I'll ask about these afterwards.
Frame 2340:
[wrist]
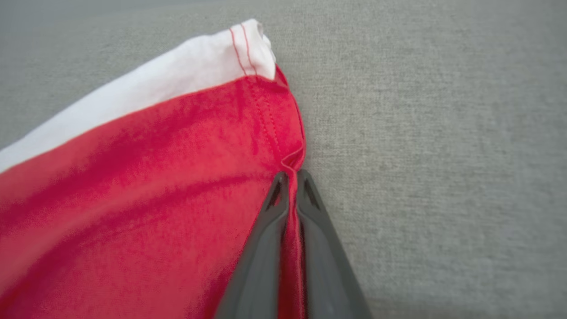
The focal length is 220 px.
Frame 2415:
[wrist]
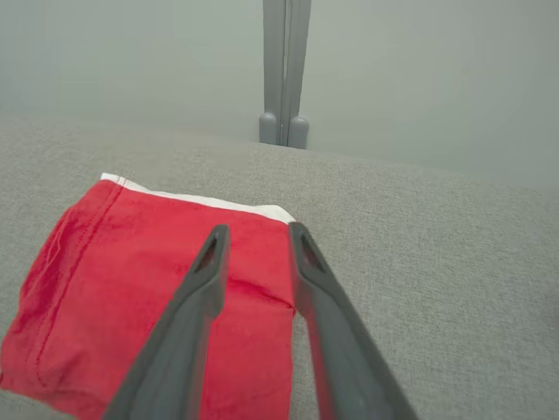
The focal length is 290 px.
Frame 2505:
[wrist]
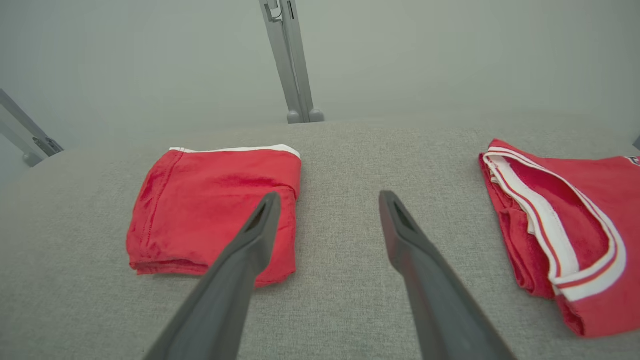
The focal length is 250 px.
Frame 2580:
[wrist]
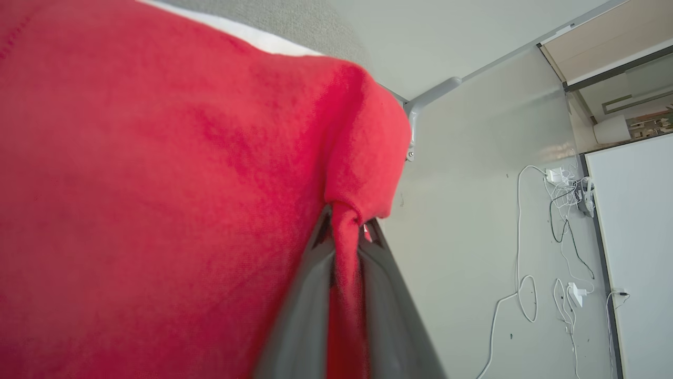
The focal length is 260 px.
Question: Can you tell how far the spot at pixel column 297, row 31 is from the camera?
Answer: 238 mm

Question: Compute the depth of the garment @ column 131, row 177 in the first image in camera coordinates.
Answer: 113 mm

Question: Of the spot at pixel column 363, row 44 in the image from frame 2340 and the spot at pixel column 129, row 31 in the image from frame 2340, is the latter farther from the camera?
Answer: yes

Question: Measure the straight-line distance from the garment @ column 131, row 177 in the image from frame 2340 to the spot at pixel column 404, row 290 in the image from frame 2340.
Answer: 133 mm

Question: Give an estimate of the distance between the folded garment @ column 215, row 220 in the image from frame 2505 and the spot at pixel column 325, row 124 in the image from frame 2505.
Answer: 260 mm

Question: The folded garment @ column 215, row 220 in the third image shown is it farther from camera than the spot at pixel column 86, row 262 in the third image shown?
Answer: no

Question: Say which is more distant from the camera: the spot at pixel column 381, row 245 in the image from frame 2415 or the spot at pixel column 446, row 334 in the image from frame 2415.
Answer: the spot at pixel column 381, row 245 in the image from frame 2415

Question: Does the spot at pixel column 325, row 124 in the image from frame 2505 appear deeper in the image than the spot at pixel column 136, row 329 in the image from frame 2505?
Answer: yes

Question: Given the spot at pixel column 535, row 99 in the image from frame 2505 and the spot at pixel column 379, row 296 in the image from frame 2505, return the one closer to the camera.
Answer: the spot at pixel column 379, row 296 in the image from frame 2505

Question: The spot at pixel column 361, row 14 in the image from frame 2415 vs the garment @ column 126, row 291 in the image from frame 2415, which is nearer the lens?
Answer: the garment @ column 126, row 291 in the image from frame 2415

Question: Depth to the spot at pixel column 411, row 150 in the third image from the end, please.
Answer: 614 mm

